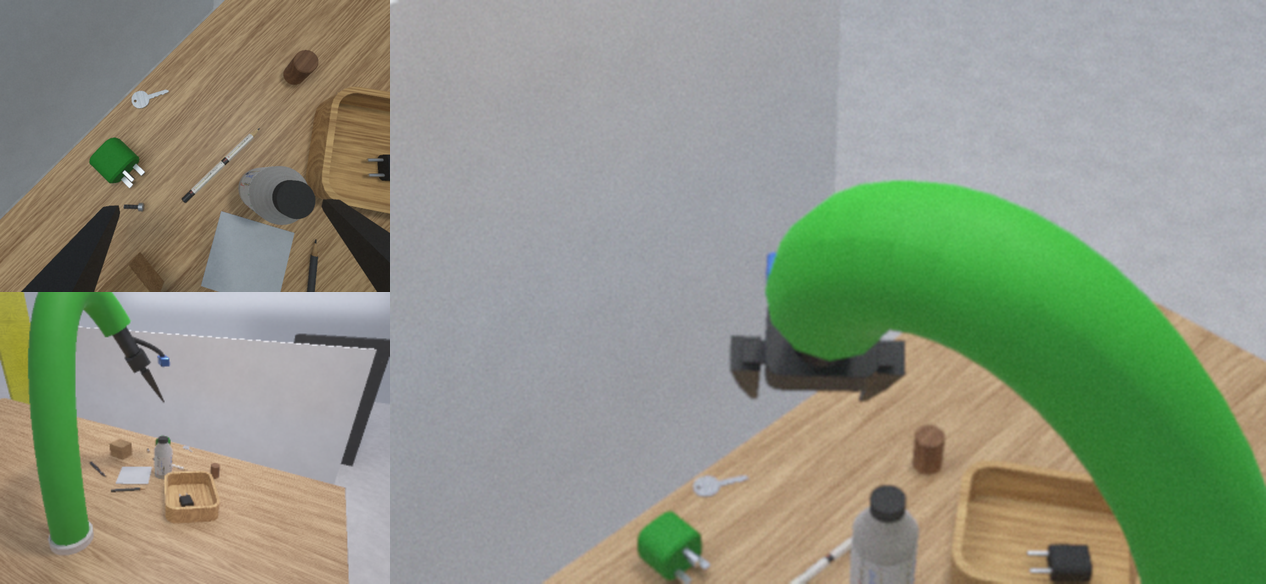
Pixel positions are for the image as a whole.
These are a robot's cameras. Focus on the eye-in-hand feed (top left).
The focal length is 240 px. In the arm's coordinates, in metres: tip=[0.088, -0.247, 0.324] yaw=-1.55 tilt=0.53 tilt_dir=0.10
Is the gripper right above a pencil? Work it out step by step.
Pencil: at (219, 167)
Spot straight below the gripper: (209, 182)
Error right in the picture ≈ 0.012 m
Error up in the picture ≈ 0.020 m
Picture right, in the arm's axes = (cos(yaw), sin(yaw)) = (cos(-1.55), sin(-1.55)) = (0.021, -1.000)
Picture up, in the arm's axes = (-sin(yaw), cos(yaw)) = (1.000, 0.021)
Move = error right × picture right + error up × picture up = 0.012 × (0.021, -1.000) + 0.020 × (1.000, 0.021) = (0.020, -0.012) m
Goal = tip + move = (0.088, -0.247) + (0.020, -0.012) = (0.108, -0.259) m
Distance to move = √(0.020² + (-0.012)²) = 0.023 m
Lined up (within 0.02 m)? 0.023 ≥ 0.02, so no
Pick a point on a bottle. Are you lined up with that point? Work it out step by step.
Bottle: at (276, 194)
Spot straight below the gripper: (209, 182)
Error right in the picture ≈ 0.051 m
Error up in the picture ≈ -0.006 m
Picture right, in the arm's axes = (cos(yaw), sin(yaw)) = (cos(-1.55), sin(-1.55)) = (0.021, -1.000)
Picture up, in the arm's axes = (-sin(yaw), cos(yaw)) = (1.000, 0.021)
Move = error right × picture right + error up × picture up = 0.051 × (0.021, -1.000) + (-0.006) × (1.000, 0.021) = (-0.005, -0.051) m
Goal = tip + move = (0.088, -0.247) + (-0.005, -0.051) = (0.083, -0.298) m
Distance to move = √((-0.005)² + (-0.051)²) = 0.051 m
Lined up (within 0.02 m)? 0.051 ≥ 0.02, so no
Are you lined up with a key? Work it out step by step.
Key: at (144, 98)
Spot straight below the gripper: (209, 182)
Error right in the picture ≈ -0.086 m
Error up in the picture ≈ 0.117 m
Picture right, in the arm's axes = (cos(yaw), sin(yaw)) = (cos(-1.55), sin(-1.55)) = (0.021, -1.000)
Picture up, in the arm's axes = (-sin(yaw), cos(yaw)) = (1.000, 0.021)
Move = error right × picture right + error up × picture up = -0.086 × (0.021, -1.000) + 0.117 × (1.000, 0.021) = (0.115, 0.088) m
Goal = tip + move = (0.088, -0.247) + (0.115, 0.088) = (0.203, -0.159) m
Distance to move = √(0.115² + 0.088²) = 0.145 m
Lined up (within 0.02 m)? 0.145 ≥ 0.02, so no
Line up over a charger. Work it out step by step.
Charger: at (116, 162)
Spot straight below the gripper: (209, 182)
Error right in the picture ≈ -0.110 m
Error up in the picture ≈ 0.027 m
Picture right, in the arm's axes = (cos(yaw), sin(yaw)) = (cos(-1.55), sin(-1.55)) = (0.021, -1.000)
Picture up, in the arm's axes = (-sin(yaw), cos(yaw)) = (1.000, 0.021)
Move = error right × picture right + error up × picture up = -0.110 × (0.021, -1.000) + 0.027 × (1.000, 0.021) = (0.025, 0.111) m
Goal = tip + move = (0.088, -0.247) + (0.025, 0.111) = (0.113, -0.136) m
Distance to move = √(0.025² + 0.111²) = 0.114 m
Lined up before the move (within 0.02 m)? 0.114 ≥ 0.02, so no
